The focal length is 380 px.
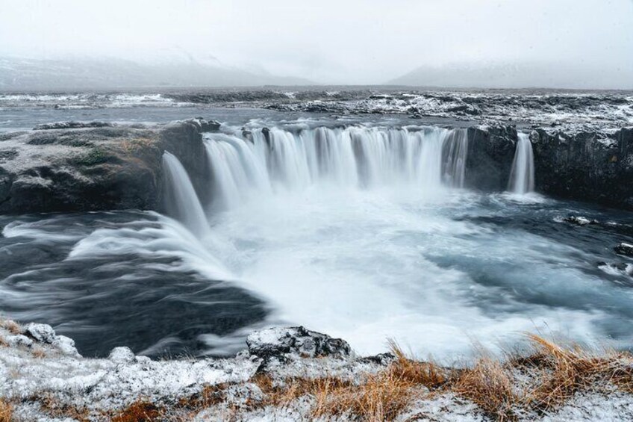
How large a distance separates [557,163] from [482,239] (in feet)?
29.5

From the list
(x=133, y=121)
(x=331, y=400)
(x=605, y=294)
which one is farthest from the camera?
(x=133, y=121)

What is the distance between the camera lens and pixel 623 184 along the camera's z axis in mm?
18500

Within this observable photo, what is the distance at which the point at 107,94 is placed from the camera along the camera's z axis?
6394 centimetres

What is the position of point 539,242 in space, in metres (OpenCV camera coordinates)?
(8.43, 1.19, 14.56)

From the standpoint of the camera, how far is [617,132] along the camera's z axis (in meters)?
18.4

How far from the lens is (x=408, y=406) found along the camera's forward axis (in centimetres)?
317

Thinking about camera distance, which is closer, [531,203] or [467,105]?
[531,203]

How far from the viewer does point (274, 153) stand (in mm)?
20547

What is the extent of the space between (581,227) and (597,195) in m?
4.90

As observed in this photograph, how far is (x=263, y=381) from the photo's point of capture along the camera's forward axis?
3.74m

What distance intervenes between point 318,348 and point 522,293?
8.23 meters

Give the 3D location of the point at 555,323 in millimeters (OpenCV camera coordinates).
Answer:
(5688, 2662, 9148)

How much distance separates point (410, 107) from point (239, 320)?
37926 millimetres

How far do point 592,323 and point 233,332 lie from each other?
27.7 ft

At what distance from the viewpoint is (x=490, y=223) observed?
16.8 meters

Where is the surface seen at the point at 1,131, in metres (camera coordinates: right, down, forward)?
(-16.25, -4.08, 19.83)

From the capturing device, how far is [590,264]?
1254 cm

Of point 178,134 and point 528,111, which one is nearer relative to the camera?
point 178,134

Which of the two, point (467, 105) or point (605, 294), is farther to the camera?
point (467, 105)

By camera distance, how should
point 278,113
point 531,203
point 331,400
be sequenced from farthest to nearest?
point 278,113
point 531,203
point 331,400

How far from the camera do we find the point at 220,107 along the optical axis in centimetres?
4438

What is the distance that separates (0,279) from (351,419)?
25.2 feet
